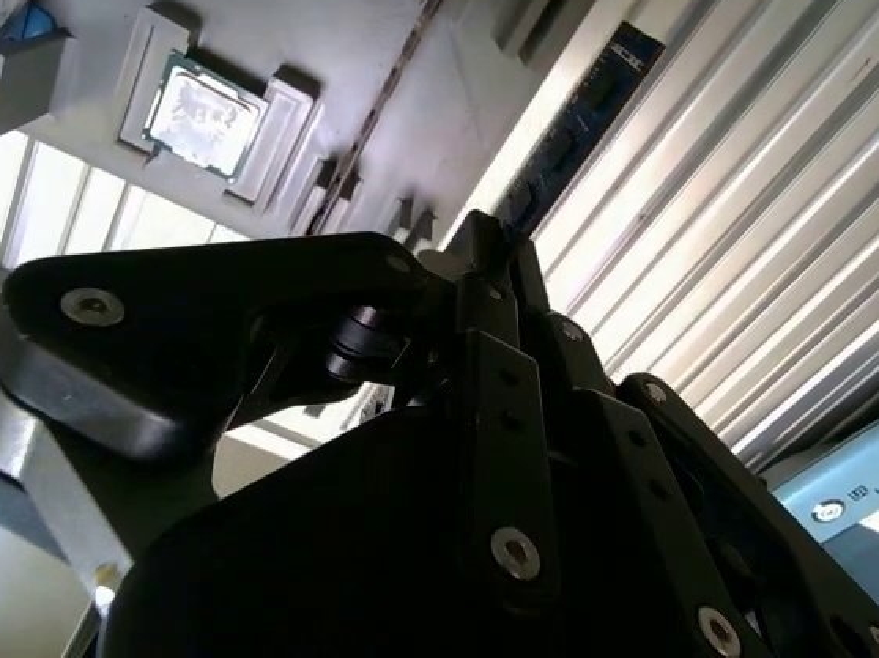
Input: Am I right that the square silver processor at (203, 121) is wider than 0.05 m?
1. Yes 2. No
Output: 2
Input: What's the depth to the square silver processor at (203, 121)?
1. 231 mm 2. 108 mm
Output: 1
